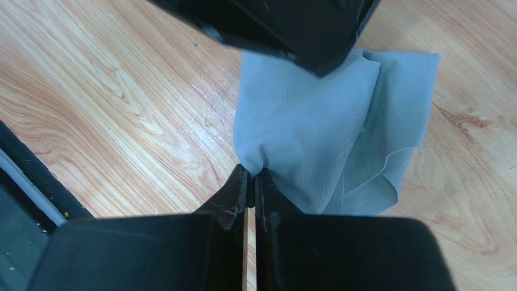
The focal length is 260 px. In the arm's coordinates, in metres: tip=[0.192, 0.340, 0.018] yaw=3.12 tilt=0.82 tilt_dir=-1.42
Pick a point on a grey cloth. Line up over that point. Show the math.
Grey cloth: at (331, 129)
Going straight down, the gripper lands at: (256, 172)
Error right in the image ≈ 0.041 m
Error up in the image ≈ 0.025 m
Image right, in the arm's axes = (cos(yaw), sin(yaw)) = (cos(3.12), sin(3.12)) = (-1.000, 0.022)
Image up, in the arm's axes = (-sin(yaw), cos(yaw)) = (-0.022, -1.000)
Move = error right · image right + error up · image up = 0.041 · (-1.000, 0.022) + 0.025 · (-0.022, -1.000) = (-0.042, -0.024) m
New position = tip + move = (0.192, 0.340) + (-0.042, -0.024) = (0.150, 0.316) m
Length of the move = √((-0.042)² + (-0.024)²) = 0.048 m
Lined up before the move (within 0.02 m)? 0.048 ≥ 0.02, so no
